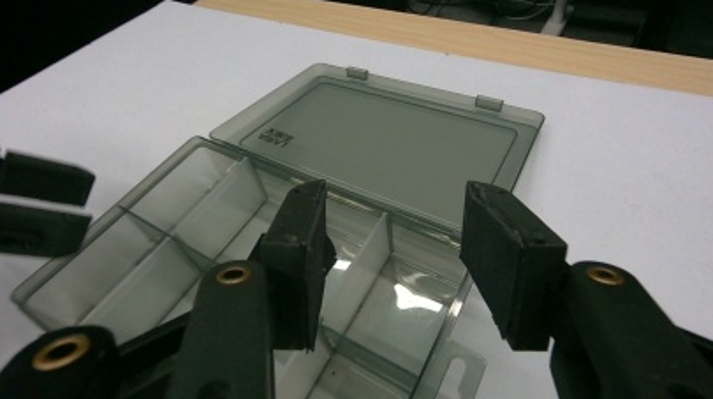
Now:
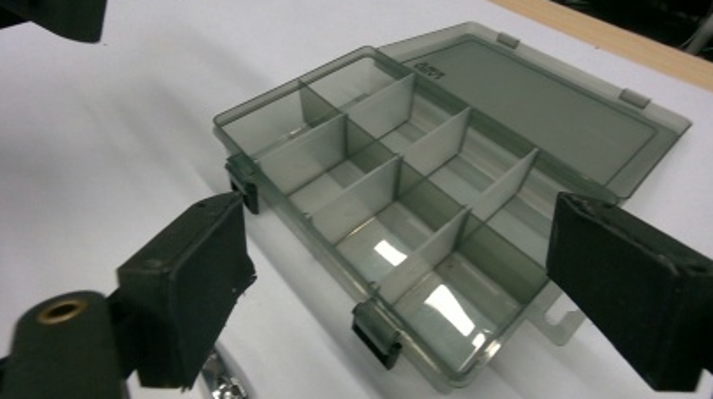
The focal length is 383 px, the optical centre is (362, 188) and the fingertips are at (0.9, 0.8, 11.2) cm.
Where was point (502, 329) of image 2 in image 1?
out of view
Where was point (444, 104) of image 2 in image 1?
[294, 176]
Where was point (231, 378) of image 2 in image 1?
out of view
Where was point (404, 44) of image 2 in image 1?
[245, 114]
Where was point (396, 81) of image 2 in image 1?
[230, 172]
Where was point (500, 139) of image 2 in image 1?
[351, 210]
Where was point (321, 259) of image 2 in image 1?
out of view
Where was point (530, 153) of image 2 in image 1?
[380, 220]
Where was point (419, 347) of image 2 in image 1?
out of view
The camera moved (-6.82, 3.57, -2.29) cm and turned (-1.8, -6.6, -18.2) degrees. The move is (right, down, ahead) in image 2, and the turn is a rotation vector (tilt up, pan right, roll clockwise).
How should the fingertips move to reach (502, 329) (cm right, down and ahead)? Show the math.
Match in image 1: out of view, so can't triangulate
Depth by eye: about 15.3 cm
Right of the camera = (x - centre x) * depth / focal length = (502 - 362) * 15.3 / 383 = 5.6 cm
Down from the camera = (y - centre y) * depth / focal length = (329 - 188) * 15.3 / 383 = 5.6 cm
Offset = (right, down, depth) - fingertips = (5.6, 5.6, 15.3) - (0.9, 0.8, 11.2) = (4.7, 4.8, 4.1) cm
Between the fingers? no
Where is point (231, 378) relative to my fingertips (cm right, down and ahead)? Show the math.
Match in image 1: out of view, so can't triangulate
Depth by eye: about 17.0 cm
Right of the camera = (x - centre x) * depth / focal length = (231 - 362) * 17.0 / 383 = -5.8 cm
Down from the camera = (y - centre y) * depth / focal length = (378 - 188) * 17.0 / 383 = 8.4 cm
Offset = (right, down, depth) - fingertips = (-5.8, 8.4, 17.0) - (0.9, 0.8, 11.2) = (-6.7, 7.6, 5.8) cm
Between the fingers? no
